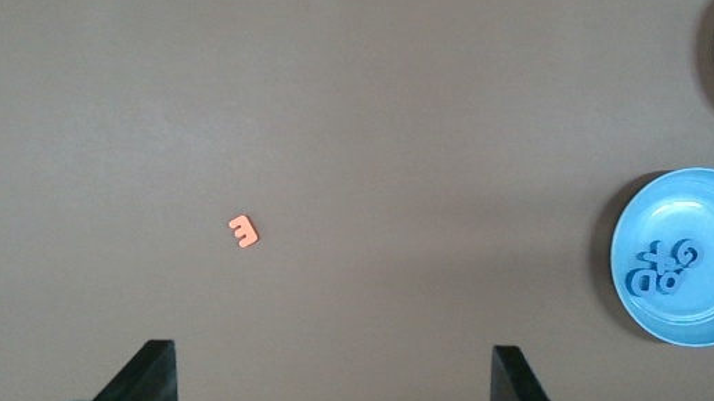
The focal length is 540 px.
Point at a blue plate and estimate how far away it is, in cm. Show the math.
Pixel: (698, 238)
Endpoints: (696, 169), (696, 346)
Span in the image = 346 - 169 = 177 px
Actual span: about 19.9 cm
Depth = focal length * actual span / span in the image = 540 * 19.9 / 177 = 60.7 cm
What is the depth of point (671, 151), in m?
0.618
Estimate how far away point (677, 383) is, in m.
0.615
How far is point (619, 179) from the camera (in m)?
0.614
